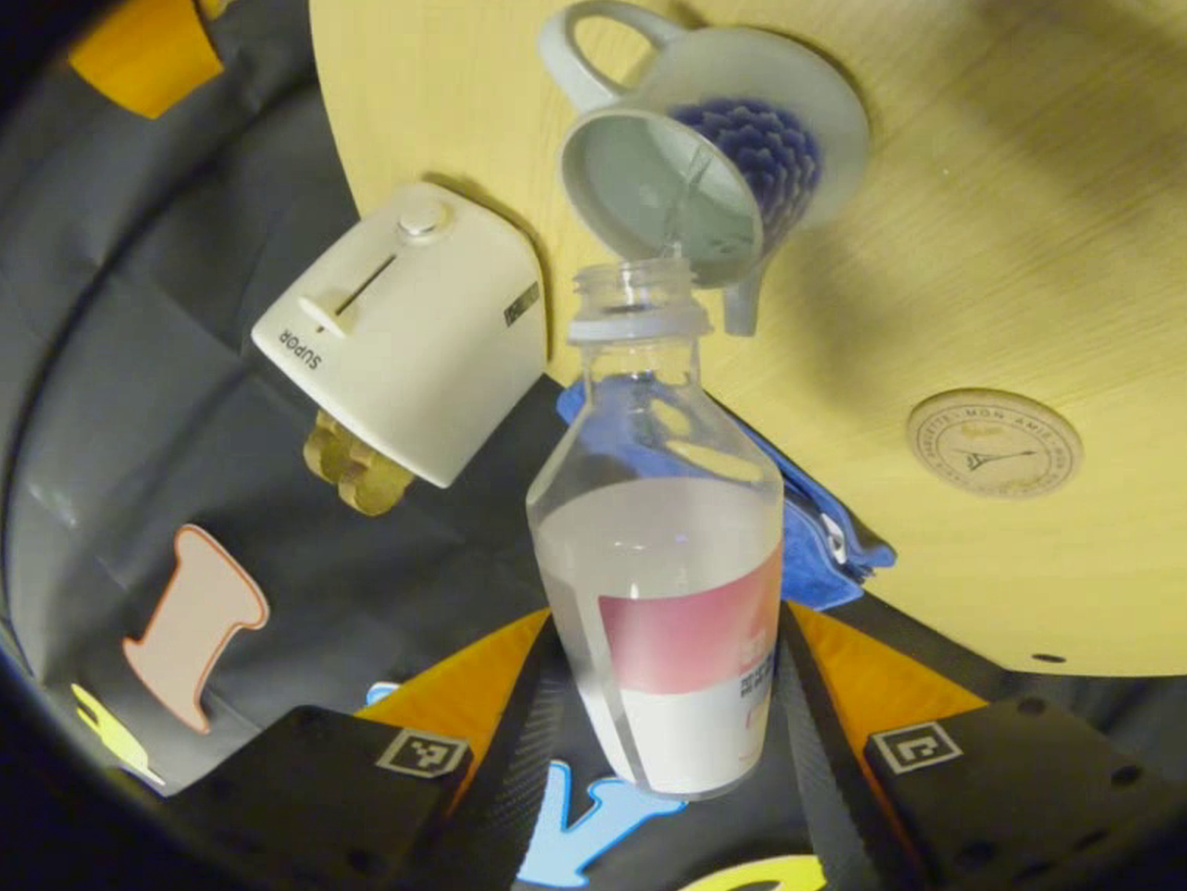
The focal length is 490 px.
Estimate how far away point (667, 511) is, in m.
0.092
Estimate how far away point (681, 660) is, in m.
0.093
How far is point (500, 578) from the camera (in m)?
0.421
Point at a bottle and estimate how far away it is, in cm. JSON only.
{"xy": [654, 497], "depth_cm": 9.3}
